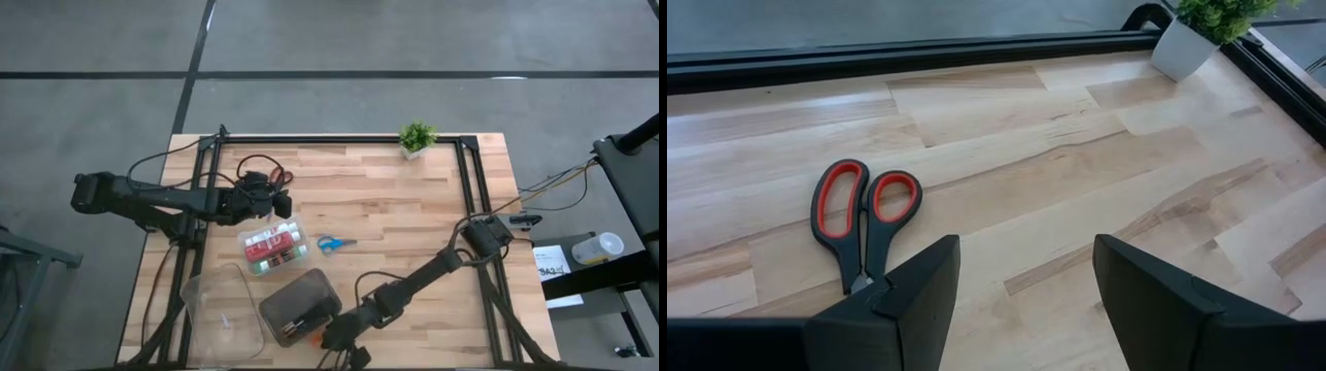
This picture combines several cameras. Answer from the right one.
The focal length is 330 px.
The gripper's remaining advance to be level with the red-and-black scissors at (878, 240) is 10.7 centimeters.
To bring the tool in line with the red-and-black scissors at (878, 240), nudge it left.
